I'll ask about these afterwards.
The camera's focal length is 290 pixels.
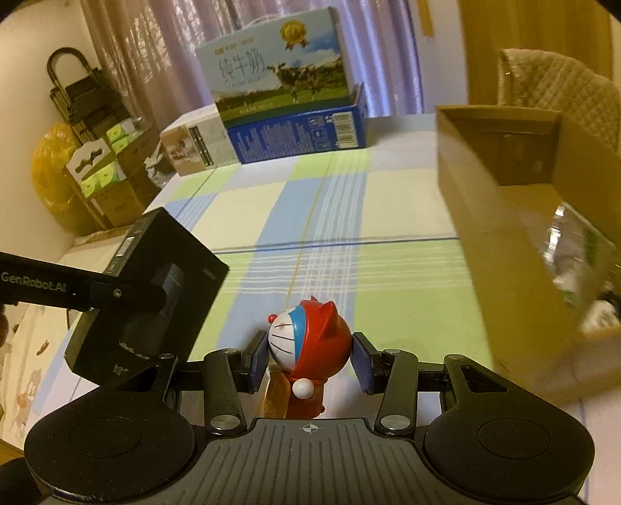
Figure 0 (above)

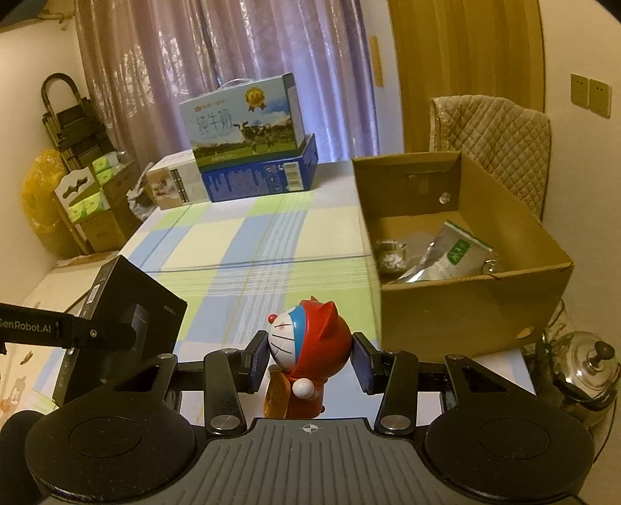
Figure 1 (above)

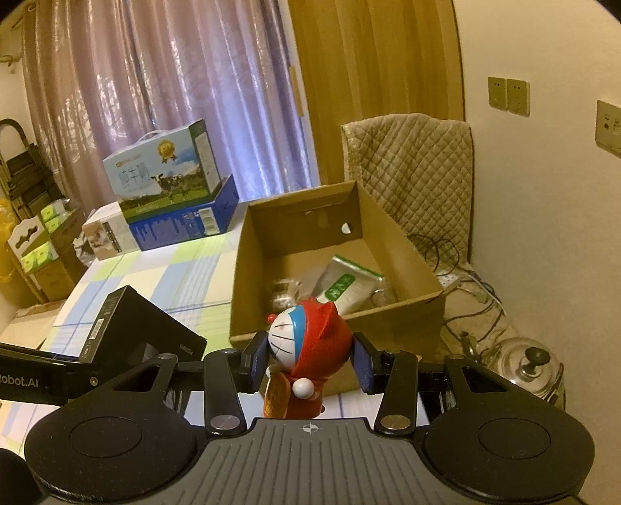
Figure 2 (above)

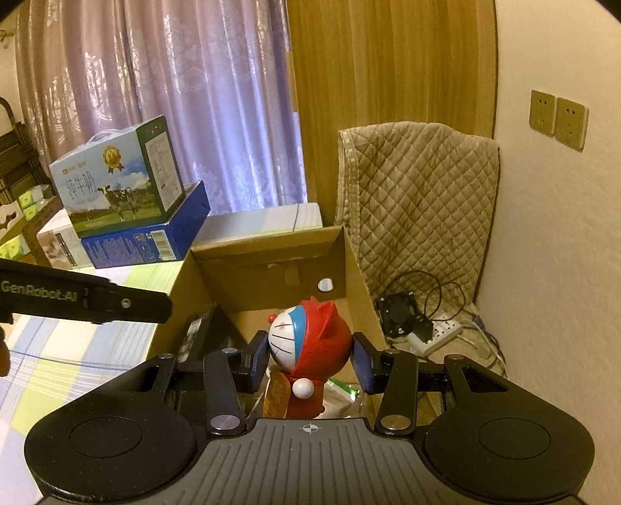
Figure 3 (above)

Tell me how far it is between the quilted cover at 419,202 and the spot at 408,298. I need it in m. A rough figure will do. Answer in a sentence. The 3D distance between the quilted cover at 419,202 and the spot at 408,298 comes to 0.28 m.
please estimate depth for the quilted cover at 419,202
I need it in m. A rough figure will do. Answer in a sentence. From the lens, the quilted cover at 419,202 is about 0.65 m away.
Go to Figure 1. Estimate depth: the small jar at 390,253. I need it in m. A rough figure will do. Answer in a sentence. From where the picture was taken, the small jar at 390,253 is about 0.43 m away.
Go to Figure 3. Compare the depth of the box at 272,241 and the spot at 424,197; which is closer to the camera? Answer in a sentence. Depth-wise, of the box at 272,241 and the spot at 424,197, the nearer is the box at 272,241.
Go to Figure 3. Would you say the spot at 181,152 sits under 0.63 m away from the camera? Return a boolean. false
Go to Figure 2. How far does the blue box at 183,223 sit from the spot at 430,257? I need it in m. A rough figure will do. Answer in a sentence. The estimated distance from the blue box at 183,223 to the spot at 430,257 is 0.79 m.
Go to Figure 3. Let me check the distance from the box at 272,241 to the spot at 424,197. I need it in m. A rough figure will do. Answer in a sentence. The actual distance between the box at 272,241 and the spot at 424,197 is close to 0.44 m.
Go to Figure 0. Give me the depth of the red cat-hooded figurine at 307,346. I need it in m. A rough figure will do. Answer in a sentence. The red cat-hooded figurine at 307,346 is at a depth of 0.12 m.
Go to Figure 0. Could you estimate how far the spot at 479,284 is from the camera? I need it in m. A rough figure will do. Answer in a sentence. From the lens, the spot at 479,284 is about 0.25 m away.
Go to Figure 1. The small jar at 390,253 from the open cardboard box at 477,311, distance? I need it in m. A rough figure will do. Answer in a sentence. The distance from the small jar at 390,253 to the open cardboard box at 477,311 is 0.20 m.
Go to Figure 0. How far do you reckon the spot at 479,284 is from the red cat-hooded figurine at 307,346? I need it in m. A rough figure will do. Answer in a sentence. The actual distance between the spot at 479,284 and the red cat-hooded figurine at 307,346 is close to 0.21 m.
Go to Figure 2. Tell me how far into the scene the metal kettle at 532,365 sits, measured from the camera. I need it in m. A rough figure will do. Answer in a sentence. The z-distance from the camera to the metal kettle at 532,365 is 0.41 m.
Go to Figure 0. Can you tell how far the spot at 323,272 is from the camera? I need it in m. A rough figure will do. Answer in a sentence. The estimated depth of the spot at 323,272 from the camera is 0.34 m.
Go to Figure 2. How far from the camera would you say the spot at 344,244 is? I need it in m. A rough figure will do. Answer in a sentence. The spot at 344,244 lies at roughly 0.59 m from the camera.
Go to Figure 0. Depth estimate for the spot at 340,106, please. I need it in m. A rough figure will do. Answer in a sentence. The estimated depth of the spot at 340,106 from the camera is 0.48 m.
